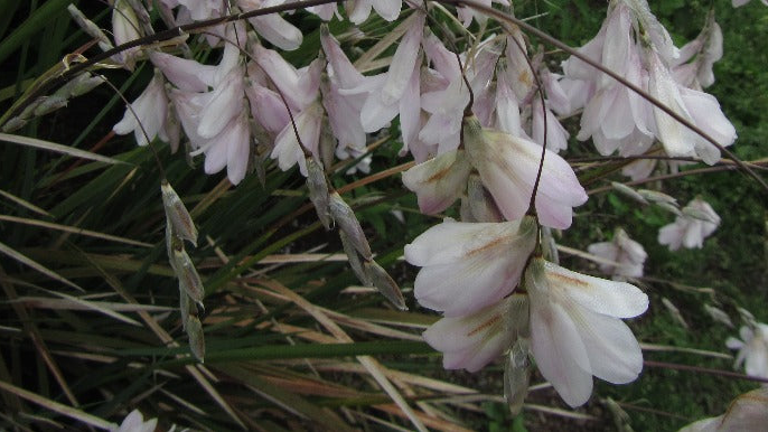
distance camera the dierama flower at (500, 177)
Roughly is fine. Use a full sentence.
The dierama flower at (500, 177) sits 0.28 m from the camera.
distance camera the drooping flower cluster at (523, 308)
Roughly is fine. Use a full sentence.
The drooping flower cluster at (523, 308) sits 0.26 m from the camera.
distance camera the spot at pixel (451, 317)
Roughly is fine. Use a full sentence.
The spot at pixel (451, 317) sits 0.27 m from the camera.
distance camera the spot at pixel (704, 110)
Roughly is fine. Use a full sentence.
The spot at pixel (704, 110) sits 0.32 m from the camera.
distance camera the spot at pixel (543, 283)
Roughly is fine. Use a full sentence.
The spot at pixel (543, 283) sits 0.26 m from the camera.
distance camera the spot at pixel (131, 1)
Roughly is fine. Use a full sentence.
The spot at pixel (131, 1) sits 0.36 m from the camera.
